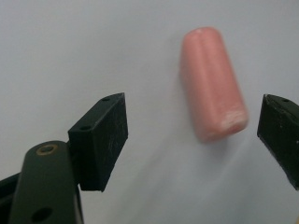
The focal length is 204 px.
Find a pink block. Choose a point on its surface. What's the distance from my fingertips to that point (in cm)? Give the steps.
Where the fingertips would meet: at (189, 103), depth ≈ 10.8 cm
Pink block: at (211, 84), depth ≈ 13.1 cm
Ahead = object depth − fingertip depth = 13.1 − 10.8 = 2.3 cm
Right of the fingertips ≈ 1.5 cm
Down from the fingertips ≈ -1.3 cm
Straight-line distance = √(ahead² + right² + down²) = √(2.3² + 1.5² + (-1.3)²) = 3.0 cm
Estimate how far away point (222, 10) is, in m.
0.209
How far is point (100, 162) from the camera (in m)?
0.079
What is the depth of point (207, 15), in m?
0.206
